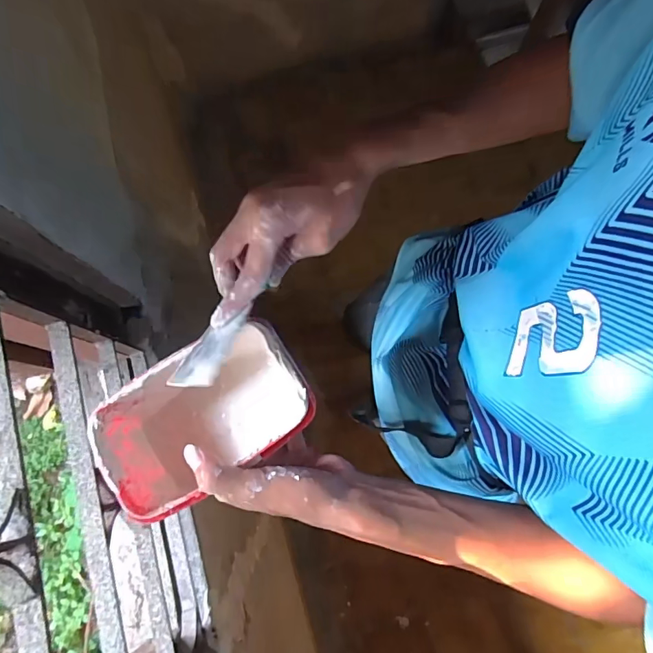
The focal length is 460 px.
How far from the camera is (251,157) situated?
1.821 metres

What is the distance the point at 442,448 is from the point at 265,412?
0.181m

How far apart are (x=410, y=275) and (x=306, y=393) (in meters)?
0.307

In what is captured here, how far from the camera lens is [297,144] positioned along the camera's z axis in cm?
184.6

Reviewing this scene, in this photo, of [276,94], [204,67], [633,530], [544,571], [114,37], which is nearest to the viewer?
[633,530]

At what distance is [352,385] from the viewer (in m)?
1.496

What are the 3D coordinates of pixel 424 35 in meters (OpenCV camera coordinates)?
(0.372, -1.107, 1.744)

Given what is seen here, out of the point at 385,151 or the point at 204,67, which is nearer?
the point at 385,151

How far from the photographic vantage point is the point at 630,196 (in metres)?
0.232

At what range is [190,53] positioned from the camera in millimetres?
1473

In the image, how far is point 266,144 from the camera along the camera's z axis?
5.948 ft

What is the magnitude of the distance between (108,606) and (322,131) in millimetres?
1763

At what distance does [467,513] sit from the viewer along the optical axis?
1.152 feet

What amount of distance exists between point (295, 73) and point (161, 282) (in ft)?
4.054

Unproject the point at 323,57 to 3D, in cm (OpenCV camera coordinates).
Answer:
(-1.1, -97.5, 166.2)

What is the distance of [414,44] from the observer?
1758 millimetres

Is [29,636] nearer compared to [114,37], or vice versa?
[29,636]

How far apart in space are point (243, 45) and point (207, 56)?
0.178m

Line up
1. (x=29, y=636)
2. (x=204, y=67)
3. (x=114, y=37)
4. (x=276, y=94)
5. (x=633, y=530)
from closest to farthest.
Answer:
(x=633, y=530), (x=29, y=636), (x=114, y=37), (x=204, y=67), (x=276, y=94)

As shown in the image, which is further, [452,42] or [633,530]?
[452,42]

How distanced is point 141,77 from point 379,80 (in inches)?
33.73

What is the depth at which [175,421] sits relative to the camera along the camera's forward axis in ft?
1.361

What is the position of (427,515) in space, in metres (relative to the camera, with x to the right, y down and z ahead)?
(0.076, 0.142, 0.344)
